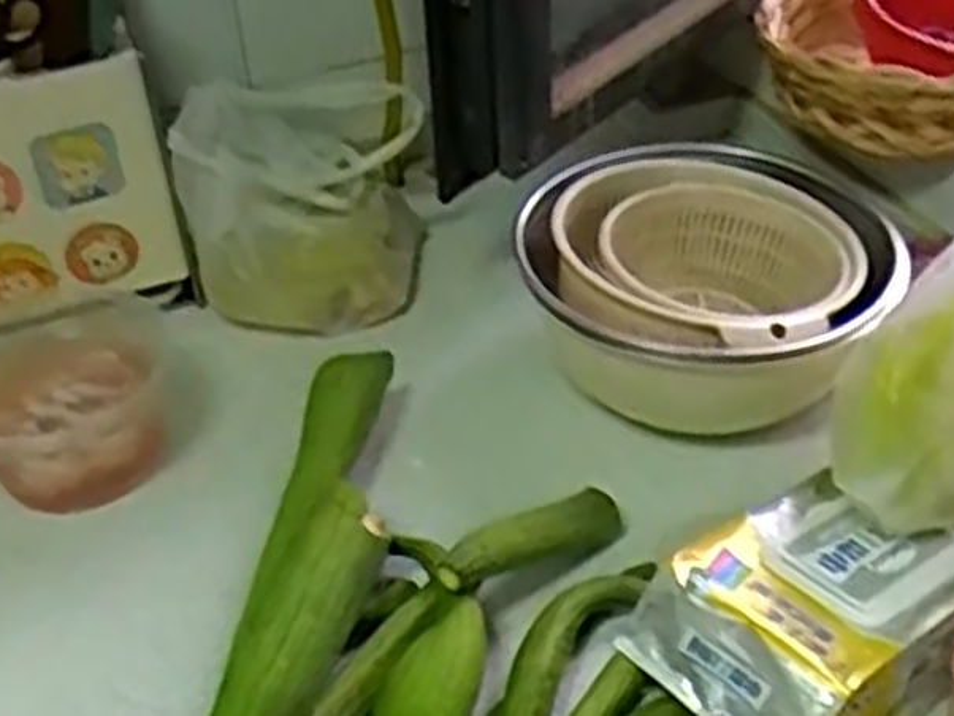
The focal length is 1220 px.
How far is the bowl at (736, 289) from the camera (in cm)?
87.6
